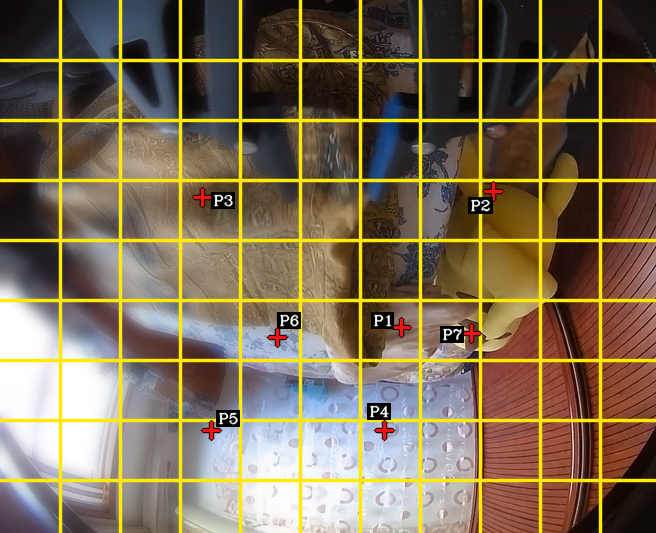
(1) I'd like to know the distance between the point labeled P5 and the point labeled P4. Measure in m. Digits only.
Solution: 1.561
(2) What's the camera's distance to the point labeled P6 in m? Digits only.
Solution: 0.414
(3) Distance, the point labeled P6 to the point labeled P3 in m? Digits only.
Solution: 0.302
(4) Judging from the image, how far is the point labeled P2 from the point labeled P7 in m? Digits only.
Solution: 0.285
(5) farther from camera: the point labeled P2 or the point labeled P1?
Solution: point labeled P2
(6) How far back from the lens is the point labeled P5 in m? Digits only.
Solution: 1.750
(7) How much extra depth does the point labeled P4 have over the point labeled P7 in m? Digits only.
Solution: 1.205
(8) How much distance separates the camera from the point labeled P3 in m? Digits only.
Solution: 0.175
